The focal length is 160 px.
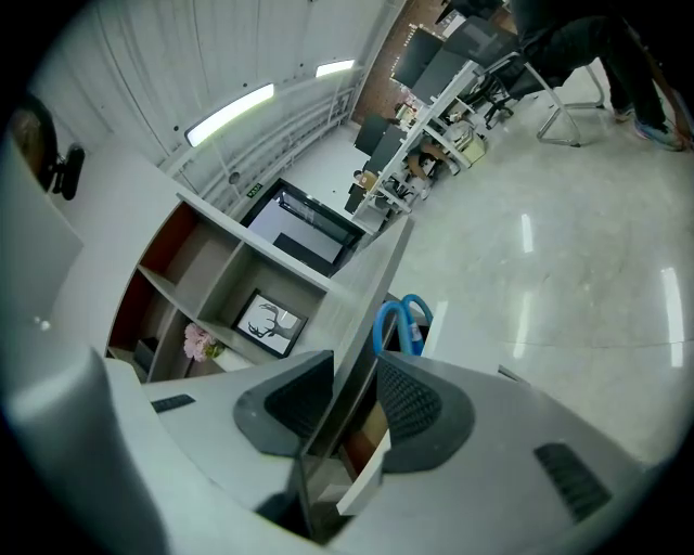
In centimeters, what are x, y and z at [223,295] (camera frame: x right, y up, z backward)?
(-39.2, -6.7, -42.5)

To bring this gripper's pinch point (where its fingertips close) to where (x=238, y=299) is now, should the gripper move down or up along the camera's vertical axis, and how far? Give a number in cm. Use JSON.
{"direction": "down", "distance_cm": 3.4}

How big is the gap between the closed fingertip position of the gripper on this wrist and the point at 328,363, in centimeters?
1.5

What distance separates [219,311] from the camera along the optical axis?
0.437 meters

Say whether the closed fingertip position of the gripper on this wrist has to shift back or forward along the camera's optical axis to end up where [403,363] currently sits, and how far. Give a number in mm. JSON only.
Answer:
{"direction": "back", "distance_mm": 25}

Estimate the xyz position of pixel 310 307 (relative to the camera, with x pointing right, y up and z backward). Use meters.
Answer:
(-0.141, -0.115, -0.540)

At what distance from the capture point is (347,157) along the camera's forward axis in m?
3.717

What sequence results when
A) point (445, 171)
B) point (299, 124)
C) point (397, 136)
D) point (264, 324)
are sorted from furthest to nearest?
1. point (299, 124)
2. point (445, 171)
3. point (397, 136)
4. point (264, 324)

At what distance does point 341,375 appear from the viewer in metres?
0.119

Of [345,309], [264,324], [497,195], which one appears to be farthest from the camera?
[497,195]

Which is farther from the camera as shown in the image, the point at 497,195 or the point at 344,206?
the point at 344,206

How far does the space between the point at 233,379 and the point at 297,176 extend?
4156mm

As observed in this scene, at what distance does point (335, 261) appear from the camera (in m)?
3.668

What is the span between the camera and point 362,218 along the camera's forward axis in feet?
11.488

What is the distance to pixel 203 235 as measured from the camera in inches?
18.32

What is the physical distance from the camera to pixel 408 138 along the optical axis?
1520 millimetres

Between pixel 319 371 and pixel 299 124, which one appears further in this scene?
pixel 299 124

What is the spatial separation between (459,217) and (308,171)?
3.461 metres

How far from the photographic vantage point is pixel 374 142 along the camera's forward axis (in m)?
1.837

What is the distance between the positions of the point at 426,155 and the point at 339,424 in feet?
9.782

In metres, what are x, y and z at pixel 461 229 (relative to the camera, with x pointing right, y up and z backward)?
(0.880, 0.358, -1.160)

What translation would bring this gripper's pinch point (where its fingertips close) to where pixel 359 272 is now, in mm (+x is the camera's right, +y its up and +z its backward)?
(17, 54, -130)

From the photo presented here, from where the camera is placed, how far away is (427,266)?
136.0 centimetres

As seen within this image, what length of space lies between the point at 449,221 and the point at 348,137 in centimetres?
427.9

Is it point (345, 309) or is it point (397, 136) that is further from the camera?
point (397, 136)

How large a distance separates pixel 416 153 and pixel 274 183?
2.966 metres

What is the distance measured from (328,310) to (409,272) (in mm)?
1434
